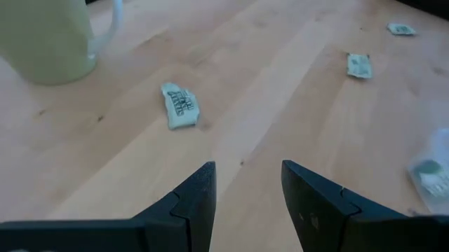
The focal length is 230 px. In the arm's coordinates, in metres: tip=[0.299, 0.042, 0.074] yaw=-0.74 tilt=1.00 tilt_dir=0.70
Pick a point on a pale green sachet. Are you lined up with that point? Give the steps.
Pale green sachet: pixel (181, 103)
Where the gripper would land if it went straight down: (218, 216)
Gap right in the image ≈ -0.041 m
Gap up in the image ≈ 0.104 m
Image right, in the arm's axes = (cos(yaw), sin(yaw)) = (cos(-0.74), sin(-0.74)) = (0.738, -0.674)
Image up, in the arm's axes = (-sin(yaw), cos(yaw)) = (0.674, 0.738)
Move = gap right · image right + gap up · image up = -0.041 · (0.738, -0.674) + 0.104 · (0.674, 0.738) = (0.040, 0.104) m
Target = tip + move = (0.299, 0.042) + (0.040, 0.104) = (0.339, 0.146) m
Distance to move = √(0.040² + 0.104²) = 0.111 m
Lined up (within 0.02 m)? 0.111 ≥ 0.02, so no
